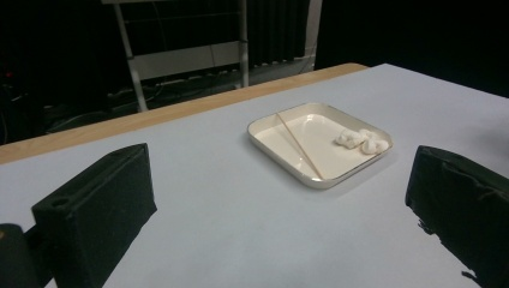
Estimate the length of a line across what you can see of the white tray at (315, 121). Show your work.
Actual size: about 15.6 cm
Opposite edges: (261, 118), (364, 167)
Size in pixels = sqrt((364 - 261)^2 + (167 - 118)^2) = 114 px
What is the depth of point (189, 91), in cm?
210.8
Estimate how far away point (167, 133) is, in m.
0.39
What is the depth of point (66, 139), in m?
0.41
